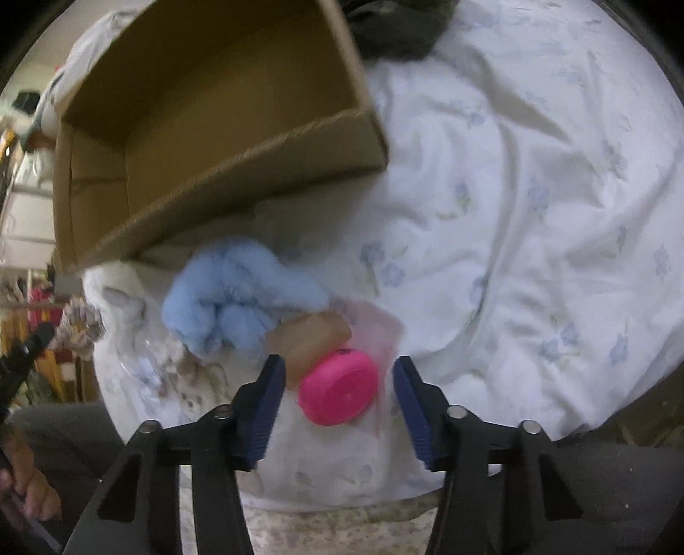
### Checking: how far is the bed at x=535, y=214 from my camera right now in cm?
That's 12.1 centimeters.

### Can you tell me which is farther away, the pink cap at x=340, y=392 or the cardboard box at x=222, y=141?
The cardboard box is further away.

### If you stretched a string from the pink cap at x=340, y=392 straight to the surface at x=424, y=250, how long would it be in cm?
approx 9.2 centimeters

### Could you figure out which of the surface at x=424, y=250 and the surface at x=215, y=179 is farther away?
That would be the surface at x=424, y=250.

